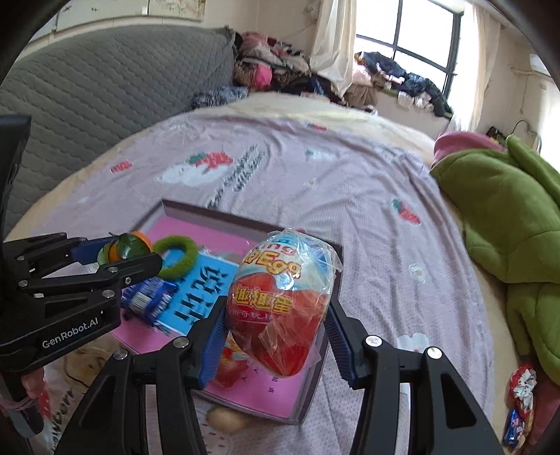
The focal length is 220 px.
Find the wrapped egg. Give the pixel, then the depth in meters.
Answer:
(280, 300), 0.089 meters

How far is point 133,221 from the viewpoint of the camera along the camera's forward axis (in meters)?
0.316

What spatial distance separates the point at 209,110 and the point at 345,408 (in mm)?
1164

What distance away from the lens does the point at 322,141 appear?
1.884 feet

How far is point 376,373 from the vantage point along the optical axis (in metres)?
0.058

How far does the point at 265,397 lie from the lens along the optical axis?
0.564ft

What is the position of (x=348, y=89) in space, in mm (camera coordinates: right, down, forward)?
(739, -1643, 1739)

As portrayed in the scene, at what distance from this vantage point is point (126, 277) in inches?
4.22

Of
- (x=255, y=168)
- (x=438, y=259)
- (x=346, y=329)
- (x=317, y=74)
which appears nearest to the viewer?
(x=346, y=329)

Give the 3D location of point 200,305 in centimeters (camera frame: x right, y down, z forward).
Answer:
(-9.2, 7.1, 23.7)

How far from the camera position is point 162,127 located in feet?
2.059

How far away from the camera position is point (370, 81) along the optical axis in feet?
5.493

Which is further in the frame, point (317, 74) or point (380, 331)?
point (317, 74)

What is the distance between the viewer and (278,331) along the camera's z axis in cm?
8.6

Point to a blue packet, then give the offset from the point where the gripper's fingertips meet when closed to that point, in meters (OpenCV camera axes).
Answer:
(149, 298), offset (-0.147, 0.024, 0.078)

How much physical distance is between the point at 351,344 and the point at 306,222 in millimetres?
281

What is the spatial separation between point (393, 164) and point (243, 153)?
41.5cm

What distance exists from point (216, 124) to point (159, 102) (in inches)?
18.18

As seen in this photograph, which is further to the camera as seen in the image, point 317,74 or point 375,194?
point 317,74
